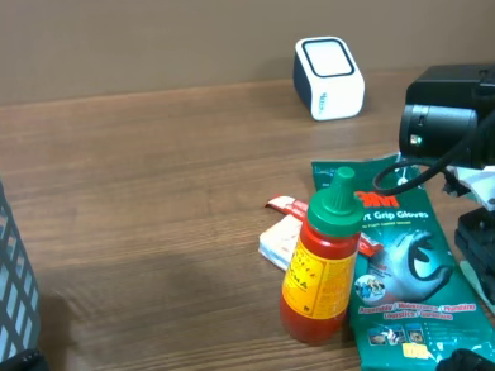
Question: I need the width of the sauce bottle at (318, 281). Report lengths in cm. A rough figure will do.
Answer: 5 centimetres

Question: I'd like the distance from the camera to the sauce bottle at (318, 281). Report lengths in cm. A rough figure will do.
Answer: 32 centimetres

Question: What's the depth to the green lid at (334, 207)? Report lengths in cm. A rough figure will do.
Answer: 29 centimetres

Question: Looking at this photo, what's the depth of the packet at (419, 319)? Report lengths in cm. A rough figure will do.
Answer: 39 centimetres

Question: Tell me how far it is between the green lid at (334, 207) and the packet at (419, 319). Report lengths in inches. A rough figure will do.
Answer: 7 inches

